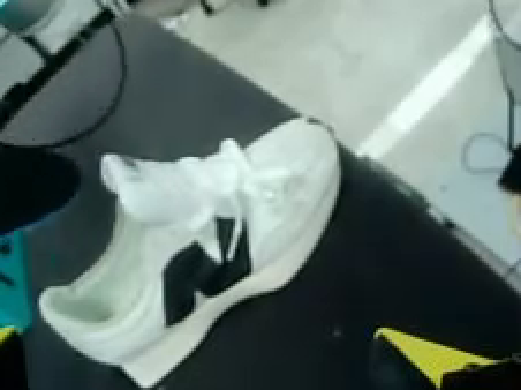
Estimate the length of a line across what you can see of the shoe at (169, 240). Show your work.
Physical size ≈ 28.3 cm
Edge pixels: (55, 328), (320, 124)
Size in the image = √((320 - 55)² + (328 - 124)²) = 334 px
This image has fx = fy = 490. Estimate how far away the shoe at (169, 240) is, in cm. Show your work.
Depth = focal length · physical size / size in the image = 490 · 28.3 / 334 = 41.5 cm
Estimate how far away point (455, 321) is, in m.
0.29
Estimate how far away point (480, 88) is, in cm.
127.4
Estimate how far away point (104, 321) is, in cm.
37.4
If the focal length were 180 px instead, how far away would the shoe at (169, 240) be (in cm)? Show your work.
Depth = focal length · physical size / size in the image = 180 · 28.3 / 334 = 15.3 cm
